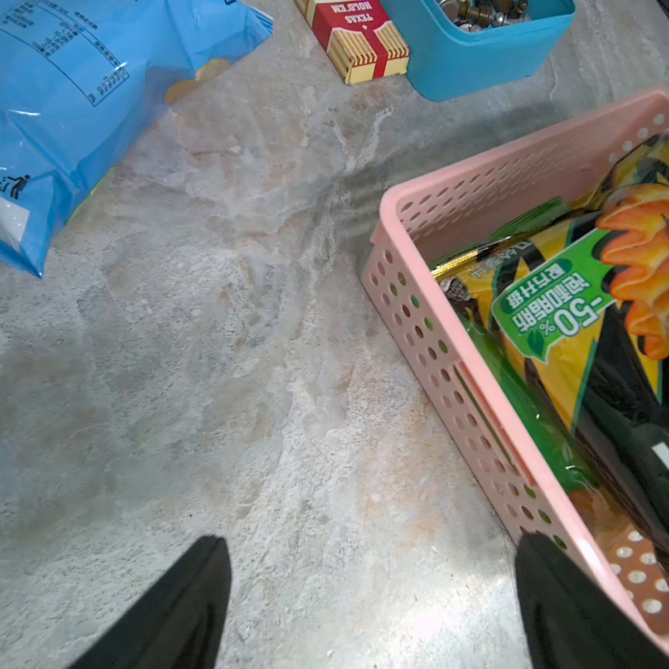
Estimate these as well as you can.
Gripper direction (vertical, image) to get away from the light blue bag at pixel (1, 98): down.
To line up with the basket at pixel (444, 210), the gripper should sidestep right.
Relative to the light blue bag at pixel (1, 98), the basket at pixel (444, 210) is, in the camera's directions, 210 mm right, 14 mm down and 97 mm forward.
